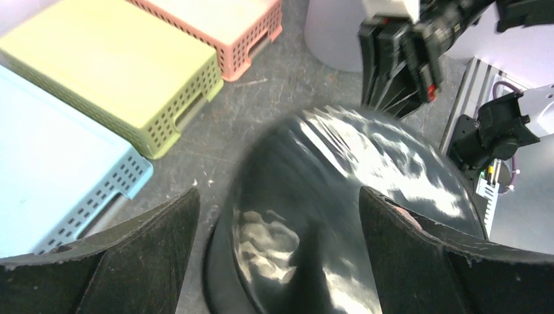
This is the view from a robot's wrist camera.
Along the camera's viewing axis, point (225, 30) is 19.6 inches out.
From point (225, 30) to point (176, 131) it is 7.8 inches.
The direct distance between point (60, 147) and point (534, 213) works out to 31.7 inches.
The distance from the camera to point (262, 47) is 23.4 inches.
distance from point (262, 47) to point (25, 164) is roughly 17.4 inches
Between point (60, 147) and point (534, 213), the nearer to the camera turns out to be point (60, 147).
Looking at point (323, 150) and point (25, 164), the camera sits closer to point (323, 150).
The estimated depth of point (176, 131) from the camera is 19.0 inches.
